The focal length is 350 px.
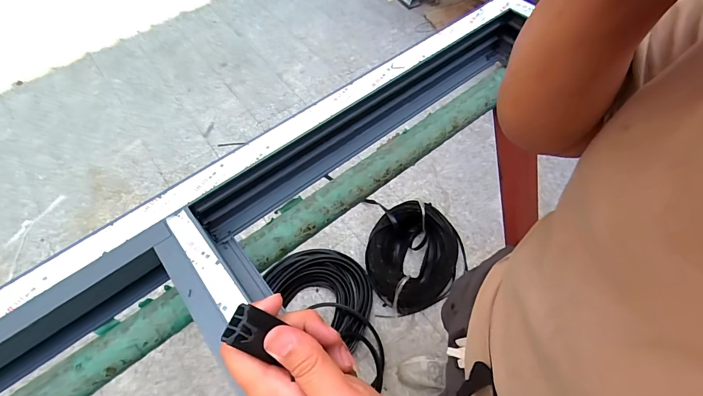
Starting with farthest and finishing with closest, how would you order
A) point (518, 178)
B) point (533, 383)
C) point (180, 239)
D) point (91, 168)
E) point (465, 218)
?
point (91, 168)
point (465, 218)
point (518, 178)
point (180, 239)
point (533, 383)

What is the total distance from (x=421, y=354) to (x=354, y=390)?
1236 mm

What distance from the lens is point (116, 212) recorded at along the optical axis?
69.52 inches

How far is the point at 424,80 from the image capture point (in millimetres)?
558

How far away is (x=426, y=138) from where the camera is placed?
54.2 cm

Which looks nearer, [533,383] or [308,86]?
[533,383]

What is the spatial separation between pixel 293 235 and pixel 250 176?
3.76 inches

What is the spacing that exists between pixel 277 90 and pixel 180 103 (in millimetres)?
600

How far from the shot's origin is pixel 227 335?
221 mm

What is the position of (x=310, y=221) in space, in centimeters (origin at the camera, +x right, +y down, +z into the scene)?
(-5.5, 3.2, 47.1)

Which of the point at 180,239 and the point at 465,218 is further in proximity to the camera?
the point at 465,218

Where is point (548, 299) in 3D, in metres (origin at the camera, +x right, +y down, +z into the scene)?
(0.186, 0.096, 0.334)

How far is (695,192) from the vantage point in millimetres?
222

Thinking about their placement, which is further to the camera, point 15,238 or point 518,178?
point 15,238

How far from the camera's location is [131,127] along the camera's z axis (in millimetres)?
2055

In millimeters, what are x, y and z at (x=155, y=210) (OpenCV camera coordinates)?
(-224, 14, 393)

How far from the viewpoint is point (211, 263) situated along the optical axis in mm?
356

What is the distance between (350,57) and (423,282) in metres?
1.619

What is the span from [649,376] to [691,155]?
0.143 m

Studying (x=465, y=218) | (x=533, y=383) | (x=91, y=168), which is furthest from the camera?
(x=91, y=168)

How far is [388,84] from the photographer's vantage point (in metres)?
0.496

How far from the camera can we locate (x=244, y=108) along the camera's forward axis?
6.780 ft

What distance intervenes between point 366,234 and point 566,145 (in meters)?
1.297
